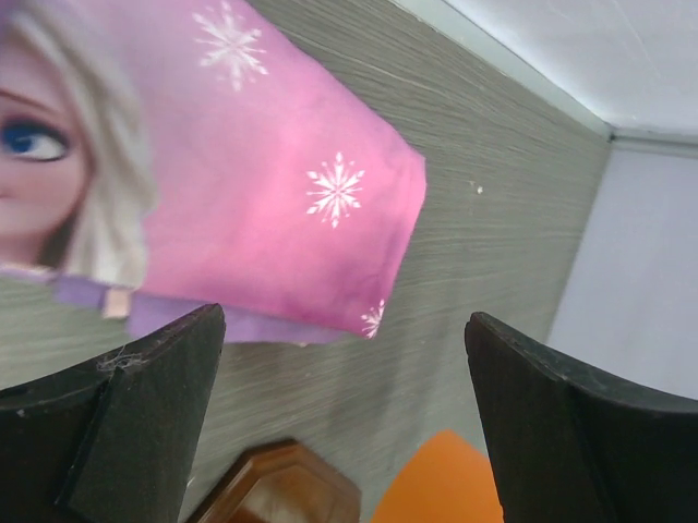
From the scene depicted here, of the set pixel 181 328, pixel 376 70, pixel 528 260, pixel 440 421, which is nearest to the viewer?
pixel 181 328

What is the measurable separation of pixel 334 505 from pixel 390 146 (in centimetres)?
32.2

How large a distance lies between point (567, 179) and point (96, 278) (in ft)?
1.919

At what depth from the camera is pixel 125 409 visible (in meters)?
0.082

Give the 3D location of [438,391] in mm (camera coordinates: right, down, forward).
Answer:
(105, 151, 504)

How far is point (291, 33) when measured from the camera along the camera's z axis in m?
0.226

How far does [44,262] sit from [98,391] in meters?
0.115

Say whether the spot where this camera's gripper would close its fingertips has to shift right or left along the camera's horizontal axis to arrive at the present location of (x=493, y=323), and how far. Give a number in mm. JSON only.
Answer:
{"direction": "right", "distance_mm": 44}

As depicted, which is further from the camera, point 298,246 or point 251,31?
point 298,246

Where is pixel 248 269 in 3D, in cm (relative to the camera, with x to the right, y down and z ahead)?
(-5.2, 0.3, 22.1)

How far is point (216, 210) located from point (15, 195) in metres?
0.075

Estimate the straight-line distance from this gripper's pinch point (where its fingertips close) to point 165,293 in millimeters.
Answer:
95

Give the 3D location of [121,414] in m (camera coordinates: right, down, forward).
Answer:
(-0.043, 0.029, 0.081)

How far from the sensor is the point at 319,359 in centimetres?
33.0

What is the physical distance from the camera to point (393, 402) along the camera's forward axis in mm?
435

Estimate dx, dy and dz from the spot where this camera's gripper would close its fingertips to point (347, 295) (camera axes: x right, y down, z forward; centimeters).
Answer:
(0.1, 0.3, 12.1)

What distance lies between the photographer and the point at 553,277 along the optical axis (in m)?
0.676

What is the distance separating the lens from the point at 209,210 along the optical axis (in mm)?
196

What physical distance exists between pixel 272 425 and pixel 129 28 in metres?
0.264

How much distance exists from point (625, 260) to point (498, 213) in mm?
403

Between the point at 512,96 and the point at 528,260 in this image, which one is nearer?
the point at 512,96

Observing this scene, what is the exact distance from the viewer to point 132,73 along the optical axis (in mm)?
157

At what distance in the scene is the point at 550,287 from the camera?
67.9 centimetres

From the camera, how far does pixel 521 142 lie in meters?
0.451

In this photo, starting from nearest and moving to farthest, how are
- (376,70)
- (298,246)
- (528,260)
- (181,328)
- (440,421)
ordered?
(181,328), (298,246), (376,70), (440,421), (528,260)

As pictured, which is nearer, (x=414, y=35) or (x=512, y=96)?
(x=414, y=35)

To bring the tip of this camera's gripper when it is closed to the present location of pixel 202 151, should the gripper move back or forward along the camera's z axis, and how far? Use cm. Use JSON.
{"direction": "forward", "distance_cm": 3.4}
